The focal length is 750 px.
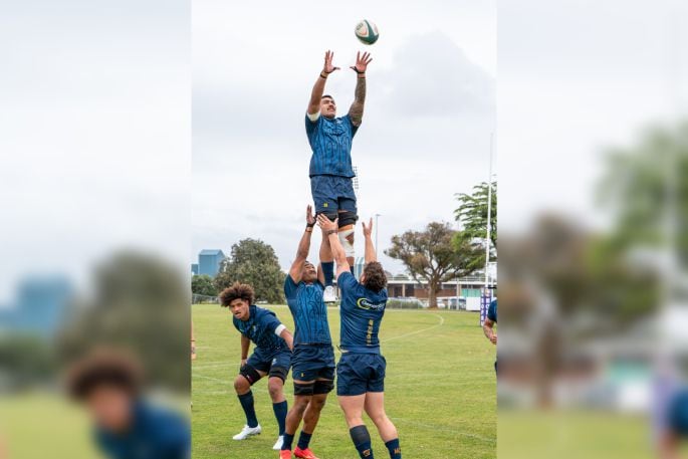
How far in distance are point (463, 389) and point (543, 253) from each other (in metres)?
15.5

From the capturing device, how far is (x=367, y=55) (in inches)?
339

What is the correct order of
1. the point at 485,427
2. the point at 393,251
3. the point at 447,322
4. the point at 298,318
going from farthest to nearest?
the point at 393,251 > the point at 447,322 > the point at 485,427 > the point at 298,318

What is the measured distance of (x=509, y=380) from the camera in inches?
110

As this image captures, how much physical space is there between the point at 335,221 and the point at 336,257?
743 mm

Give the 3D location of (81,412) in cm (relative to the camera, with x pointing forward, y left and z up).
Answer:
(258, 90, -63)

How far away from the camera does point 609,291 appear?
2520 mm

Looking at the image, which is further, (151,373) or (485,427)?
(485,427)

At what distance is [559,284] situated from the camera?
264 centimetres

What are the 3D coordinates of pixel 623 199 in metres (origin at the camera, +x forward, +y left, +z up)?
(2.48, -0.92, 0.10)

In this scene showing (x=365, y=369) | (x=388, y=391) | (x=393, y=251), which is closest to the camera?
(x=365, y=369)

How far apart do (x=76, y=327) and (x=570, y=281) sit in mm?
1716

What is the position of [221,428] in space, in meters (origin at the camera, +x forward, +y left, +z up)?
(12.09, 1.97, -3.19)

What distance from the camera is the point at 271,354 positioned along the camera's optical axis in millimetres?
10609

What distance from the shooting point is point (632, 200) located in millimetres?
2445

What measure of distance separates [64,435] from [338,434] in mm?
9534

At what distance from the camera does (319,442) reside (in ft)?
36.1

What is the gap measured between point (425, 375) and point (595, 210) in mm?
18957

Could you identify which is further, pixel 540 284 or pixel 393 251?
pixel 393 251

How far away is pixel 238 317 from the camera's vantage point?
33.9 ft

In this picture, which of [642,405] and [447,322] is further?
[447,322]

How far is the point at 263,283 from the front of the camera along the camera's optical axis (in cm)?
5694

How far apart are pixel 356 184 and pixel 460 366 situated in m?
14.9
